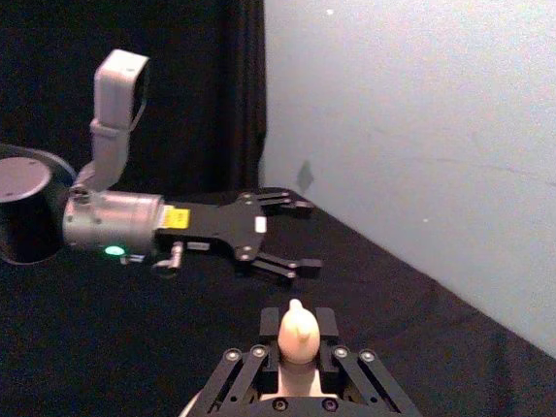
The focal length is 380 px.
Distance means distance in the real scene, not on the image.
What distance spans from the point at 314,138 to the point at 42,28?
0.578m

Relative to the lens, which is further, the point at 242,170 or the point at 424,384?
the point at 242,170

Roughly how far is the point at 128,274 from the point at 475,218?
1.479 feet

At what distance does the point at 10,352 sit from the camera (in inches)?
14.29

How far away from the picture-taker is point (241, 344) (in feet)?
1.305

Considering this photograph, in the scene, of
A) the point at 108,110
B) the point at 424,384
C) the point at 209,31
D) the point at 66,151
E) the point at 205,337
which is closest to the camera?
the point at 108,110

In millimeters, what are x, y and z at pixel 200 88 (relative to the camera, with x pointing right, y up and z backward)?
(-186, 289, -910)

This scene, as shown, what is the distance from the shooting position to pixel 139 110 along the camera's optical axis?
27.5 cm

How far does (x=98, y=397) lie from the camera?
1.069 ft

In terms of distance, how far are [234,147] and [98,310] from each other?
0.598m

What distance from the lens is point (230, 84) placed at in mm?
925

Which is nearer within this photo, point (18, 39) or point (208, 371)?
point (208, 371)

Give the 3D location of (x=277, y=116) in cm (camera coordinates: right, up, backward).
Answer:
(-0.2, 21.8, -90.2)

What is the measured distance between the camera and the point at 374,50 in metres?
0.586

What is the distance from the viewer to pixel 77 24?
2.486ft

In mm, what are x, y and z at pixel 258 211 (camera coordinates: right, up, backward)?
(-18, -3, -368)

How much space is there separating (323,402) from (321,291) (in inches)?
15.84

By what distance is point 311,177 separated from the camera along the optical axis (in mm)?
800

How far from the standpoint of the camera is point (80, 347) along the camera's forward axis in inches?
14.82

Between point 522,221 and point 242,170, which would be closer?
point 522,221

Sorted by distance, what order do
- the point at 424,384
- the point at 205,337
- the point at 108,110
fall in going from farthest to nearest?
1. the point at 205,337
2. the point at 424,384
3. the point at 108,110

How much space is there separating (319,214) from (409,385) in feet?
1.391

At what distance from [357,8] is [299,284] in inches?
17.56
